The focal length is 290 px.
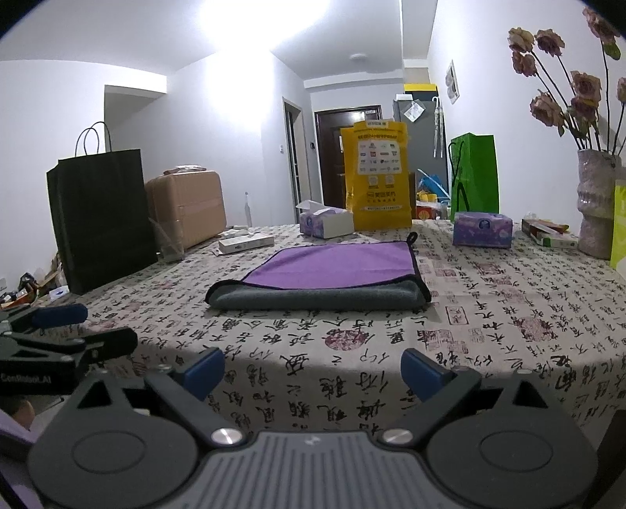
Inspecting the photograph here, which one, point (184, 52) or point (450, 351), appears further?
point (184, 52)

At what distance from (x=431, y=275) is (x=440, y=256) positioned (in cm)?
11.4

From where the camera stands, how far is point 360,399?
0.777 feet

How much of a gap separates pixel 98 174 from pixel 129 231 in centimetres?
17.3

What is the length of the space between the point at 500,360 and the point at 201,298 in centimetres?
40.6

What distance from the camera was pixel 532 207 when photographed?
94.5cm

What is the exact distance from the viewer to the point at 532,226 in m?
0.58

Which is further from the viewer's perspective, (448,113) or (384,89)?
(384,89)

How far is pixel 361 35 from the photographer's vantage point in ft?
8.33

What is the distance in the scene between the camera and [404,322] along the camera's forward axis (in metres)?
0.30

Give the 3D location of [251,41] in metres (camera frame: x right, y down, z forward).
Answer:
(-0.745, -2.846, 2.498)

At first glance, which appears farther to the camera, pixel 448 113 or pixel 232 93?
pixel 232 93

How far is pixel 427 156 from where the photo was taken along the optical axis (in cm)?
285.5

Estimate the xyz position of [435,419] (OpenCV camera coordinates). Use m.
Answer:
(0.030, 0.034, 0.062)

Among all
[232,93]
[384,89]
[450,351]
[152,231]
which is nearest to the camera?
[450,351]

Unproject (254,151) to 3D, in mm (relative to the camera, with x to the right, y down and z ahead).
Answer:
(-655, -1443, 2925)

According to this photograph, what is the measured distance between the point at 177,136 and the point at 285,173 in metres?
1.51

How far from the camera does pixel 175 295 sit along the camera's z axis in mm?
453

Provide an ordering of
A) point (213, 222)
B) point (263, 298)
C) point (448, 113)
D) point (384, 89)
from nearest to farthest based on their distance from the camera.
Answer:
point (263, 298) → point (213, 222) → point (448, 113) → point (384, 89)

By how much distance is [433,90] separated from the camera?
260.3 cm

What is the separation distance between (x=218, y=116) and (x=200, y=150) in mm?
468

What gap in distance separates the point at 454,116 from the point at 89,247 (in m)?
2.78

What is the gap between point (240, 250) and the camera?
27.79 inches
